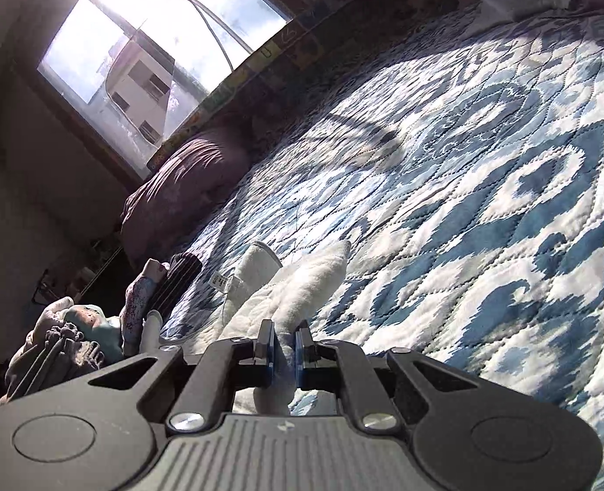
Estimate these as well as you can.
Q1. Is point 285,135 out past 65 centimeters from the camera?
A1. yes

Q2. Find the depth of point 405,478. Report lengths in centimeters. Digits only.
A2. 4.1

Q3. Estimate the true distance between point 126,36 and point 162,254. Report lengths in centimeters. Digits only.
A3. 136.3

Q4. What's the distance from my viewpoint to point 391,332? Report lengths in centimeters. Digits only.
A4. 19.3

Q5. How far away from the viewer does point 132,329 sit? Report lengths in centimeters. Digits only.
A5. 58.8

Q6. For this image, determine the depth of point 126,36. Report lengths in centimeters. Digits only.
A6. 146.8

